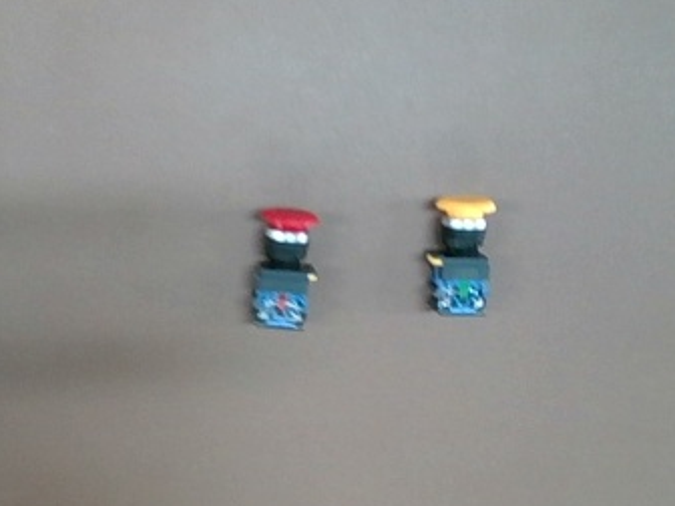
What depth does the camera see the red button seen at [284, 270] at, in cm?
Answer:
Approximately 51.0 centimeters
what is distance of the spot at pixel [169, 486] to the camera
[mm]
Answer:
Approximately 545 millimeters
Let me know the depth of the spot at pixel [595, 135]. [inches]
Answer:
Approximately 21.7 inches
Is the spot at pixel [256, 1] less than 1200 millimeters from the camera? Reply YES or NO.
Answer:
YES
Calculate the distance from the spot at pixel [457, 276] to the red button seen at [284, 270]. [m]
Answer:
Approximately 0.114 meters
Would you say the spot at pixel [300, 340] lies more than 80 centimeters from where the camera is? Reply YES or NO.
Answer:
NO
